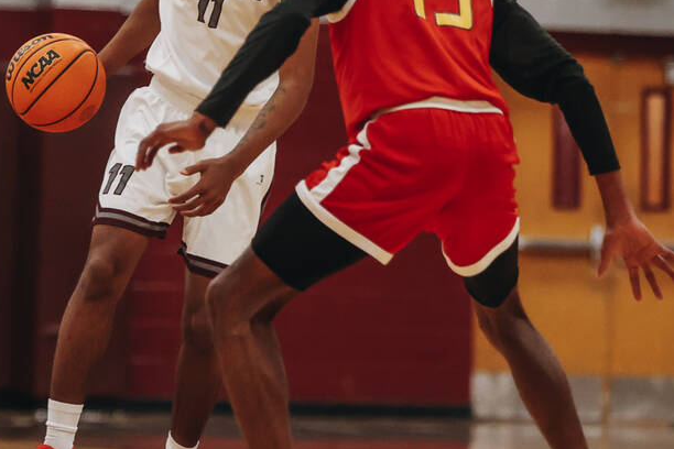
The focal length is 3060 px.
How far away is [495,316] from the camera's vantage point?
6.99 meters

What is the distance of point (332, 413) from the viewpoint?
17881mm

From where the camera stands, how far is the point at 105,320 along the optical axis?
8.12m

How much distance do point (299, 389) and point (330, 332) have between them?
1.23 ft

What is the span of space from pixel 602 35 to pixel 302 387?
2815 mm

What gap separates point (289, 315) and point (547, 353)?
10.6 m

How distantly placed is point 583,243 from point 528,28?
36.9ft

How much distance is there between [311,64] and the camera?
784 centimetres

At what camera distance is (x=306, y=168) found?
17.6 metres

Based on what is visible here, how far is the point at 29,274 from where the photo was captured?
17221 mm

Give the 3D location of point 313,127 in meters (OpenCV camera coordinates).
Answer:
(-0.14, -0.56, 17.70)

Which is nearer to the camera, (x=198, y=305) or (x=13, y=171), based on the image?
(x=198, y=305)

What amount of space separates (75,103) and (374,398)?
31.8 ft

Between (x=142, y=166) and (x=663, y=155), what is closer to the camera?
(x=142, y=166)

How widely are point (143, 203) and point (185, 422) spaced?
0.61m

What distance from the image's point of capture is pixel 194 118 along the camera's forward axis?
625 cm

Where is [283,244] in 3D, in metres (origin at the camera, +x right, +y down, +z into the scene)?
(-0.11, 0.04, 6.55)

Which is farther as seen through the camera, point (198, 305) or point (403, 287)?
point (403, 287)

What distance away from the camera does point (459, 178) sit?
22.0 feet

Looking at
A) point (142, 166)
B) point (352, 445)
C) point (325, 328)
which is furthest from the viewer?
point (325, 328)

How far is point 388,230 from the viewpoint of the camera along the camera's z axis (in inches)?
262

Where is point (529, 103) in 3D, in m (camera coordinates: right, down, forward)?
(1.15, -0.72, 18.34)

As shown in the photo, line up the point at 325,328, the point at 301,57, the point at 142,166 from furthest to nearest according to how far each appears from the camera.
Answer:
the point at 325,328 > the point at 301,57 > the point at 142,166
